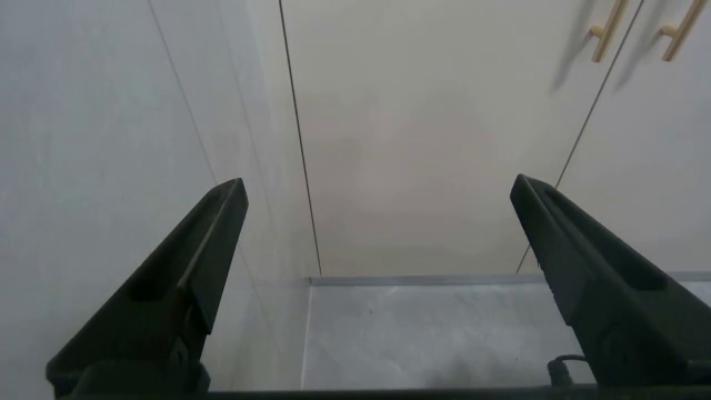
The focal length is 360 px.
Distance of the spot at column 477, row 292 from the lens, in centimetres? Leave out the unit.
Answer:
81.0
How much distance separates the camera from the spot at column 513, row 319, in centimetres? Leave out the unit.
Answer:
76.4
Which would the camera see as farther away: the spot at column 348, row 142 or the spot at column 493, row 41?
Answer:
spot at column 348, row 142
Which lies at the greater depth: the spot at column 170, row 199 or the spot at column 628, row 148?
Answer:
spot at column 628, row 148
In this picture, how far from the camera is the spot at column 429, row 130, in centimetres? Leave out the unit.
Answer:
48.1
